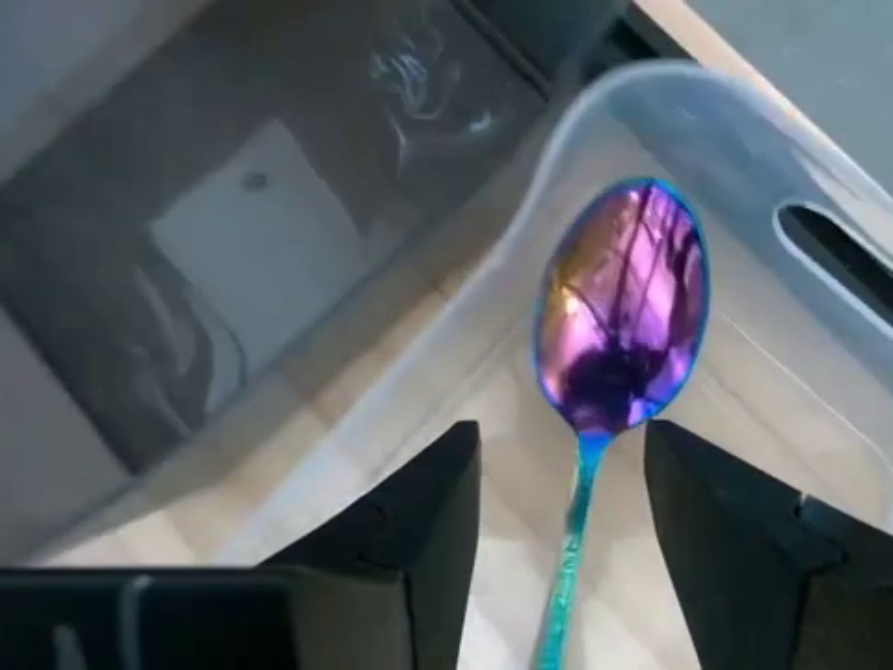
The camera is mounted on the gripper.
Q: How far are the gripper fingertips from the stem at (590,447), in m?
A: 0.05m, roughly.
